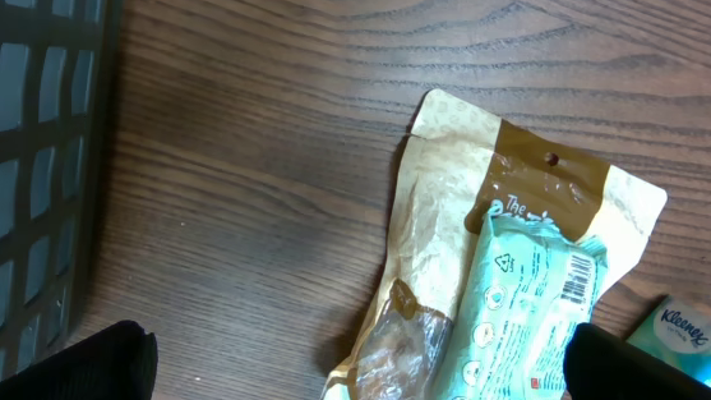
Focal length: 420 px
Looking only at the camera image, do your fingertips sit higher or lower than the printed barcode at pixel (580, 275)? lower
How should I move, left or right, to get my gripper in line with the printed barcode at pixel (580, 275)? right
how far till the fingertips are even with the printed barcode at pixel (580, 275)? 10.5 cm
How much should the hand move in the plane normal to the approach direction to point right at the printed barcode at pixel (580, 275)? right 12.2 cm and down 5.8 cm
